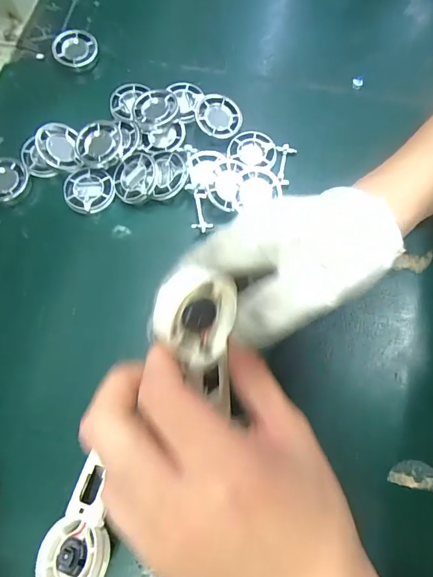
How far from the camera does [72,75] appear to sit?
0.36 metres

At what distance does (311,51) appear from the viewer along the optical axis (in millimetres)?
366

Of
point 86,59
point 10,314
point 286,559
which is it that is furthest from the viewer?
point 86,59

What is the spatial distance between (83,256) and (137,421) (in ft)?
0.56

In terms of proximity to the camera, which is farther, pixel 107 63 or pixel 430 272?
pixel 107 63

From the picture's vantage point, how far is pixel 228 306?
0.19 m

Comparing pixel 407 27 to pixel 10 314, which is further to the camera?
pixel 407 27

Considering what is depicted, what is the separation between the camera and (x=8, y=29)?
0.37 m

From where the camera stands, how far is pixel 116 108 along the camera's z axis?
327 mm

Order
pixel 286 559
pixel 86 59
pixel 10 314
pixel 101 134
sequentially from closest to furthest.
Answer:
pixel 286 559, pixel 10 314, pixel 101 134, pixel 86 59

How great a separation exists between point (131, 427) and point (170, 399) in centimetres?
1.8

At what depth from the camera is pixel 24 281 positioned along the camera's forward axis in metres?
0.28

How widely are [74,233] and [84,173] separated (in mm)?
50

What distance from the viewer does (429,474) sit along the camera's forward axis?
0.24 metres

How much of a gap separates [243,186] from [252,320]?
15.2 centimetres

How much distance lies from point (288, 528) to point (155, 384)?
74 millimetres

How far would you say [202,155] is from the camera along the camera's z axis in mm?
306

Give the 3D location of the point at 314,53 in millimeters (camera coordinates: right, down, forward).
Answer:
(92, -221, 365)

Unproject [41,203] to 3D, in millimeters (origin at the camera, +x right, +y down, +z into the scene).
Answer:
(-138, -67, 306)

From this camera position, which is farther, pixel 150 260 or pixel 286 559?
pixel 150 260

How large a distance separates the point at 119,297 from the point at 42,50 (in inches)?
10.26

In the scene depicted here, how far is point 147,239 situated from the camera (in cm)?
30.0

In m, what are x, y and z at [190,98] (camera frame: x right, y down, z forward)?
(-0.022, -0.163, 0.333)
